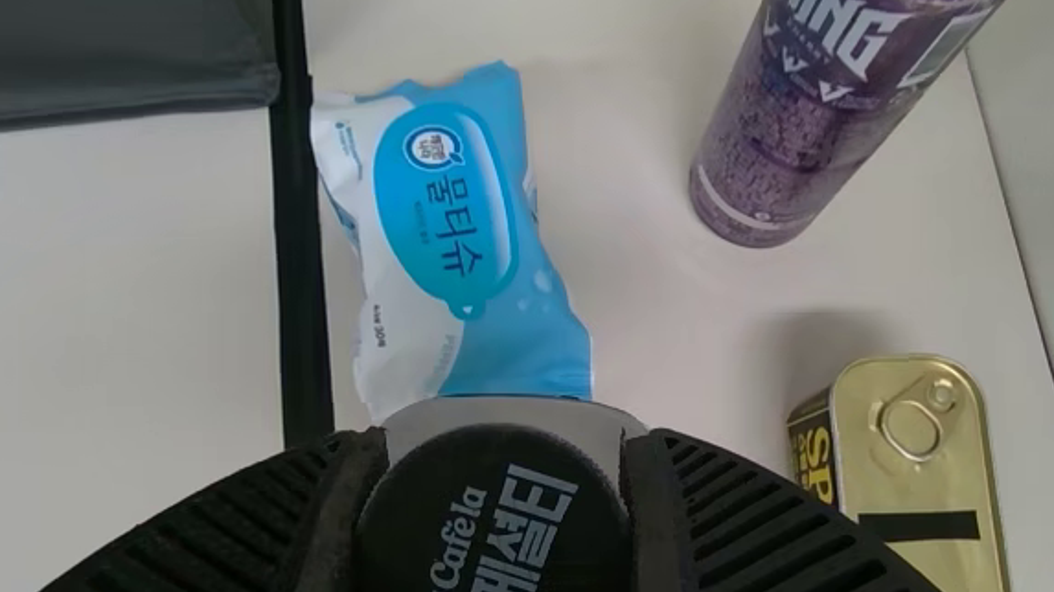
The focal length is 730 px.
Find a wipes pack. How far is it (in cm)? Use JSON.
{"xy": [422, 164], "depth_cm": 25.2}
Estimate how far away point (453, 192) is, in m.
0.250
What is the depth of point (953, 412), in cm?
25.4
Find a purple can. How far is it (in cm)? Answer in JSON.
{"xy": [847, 43], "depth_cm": 19.0}
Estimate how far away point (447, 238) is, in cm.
24.6
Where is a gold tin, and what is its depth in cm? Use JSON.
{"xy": [889, 444], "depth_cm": 25.1}
